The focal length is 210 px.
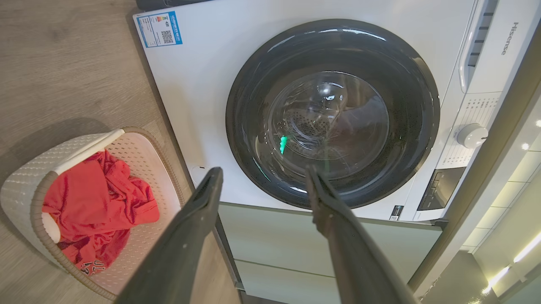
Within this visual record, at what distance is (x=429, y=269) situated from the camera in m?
0.694

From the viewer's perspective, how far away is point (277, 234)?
2.708 ft

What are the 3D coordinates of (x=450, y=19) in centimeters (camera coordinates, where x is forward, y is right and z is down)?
(33.2, 30.6, -21.5)

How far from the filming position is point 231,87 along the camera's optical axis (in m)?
0.475

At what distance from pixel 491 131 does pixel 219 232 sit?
3.123 feet

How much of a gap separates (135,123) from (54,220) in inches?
10.97

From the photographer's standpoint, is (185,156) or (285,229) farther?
(285,229)

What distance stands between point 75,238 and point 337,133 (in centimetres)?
58.3

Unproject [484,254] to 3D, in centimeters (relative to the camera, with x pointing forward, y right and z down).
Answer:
(107.1, 119.1, 60.4)

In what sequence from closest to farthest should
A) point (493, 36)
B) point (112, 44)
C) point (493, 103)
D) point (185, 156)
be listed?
1. point (493, 36)
2. point (493, 103)
3. point (112, 44)
4. point (185, 156)

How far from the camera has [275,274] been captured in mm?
1034

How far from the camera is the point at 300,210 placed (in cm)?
70.4

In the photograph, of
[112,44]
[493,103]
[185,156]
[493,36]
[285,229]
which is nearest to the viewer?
[493,36]

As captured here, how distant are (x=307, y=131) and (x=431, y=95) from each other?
0.883 feet

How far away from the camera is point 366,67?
0.398 meters

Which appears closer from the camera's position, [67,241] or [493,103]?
[67,241]

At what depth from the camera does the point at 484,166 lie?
1.495ft

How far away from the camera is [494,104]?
15.12 inches

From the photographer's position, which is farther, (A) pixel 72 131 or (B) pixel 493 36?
(A) pixel 72 131

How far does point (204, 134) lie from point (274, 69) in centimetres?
29.0

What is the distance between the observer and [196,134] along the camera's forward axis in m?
0.612

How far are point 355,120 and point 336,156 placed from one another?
112mm

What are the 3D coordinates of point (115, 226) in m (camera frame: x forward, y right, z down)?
(0.420, -0.322, 0.167)
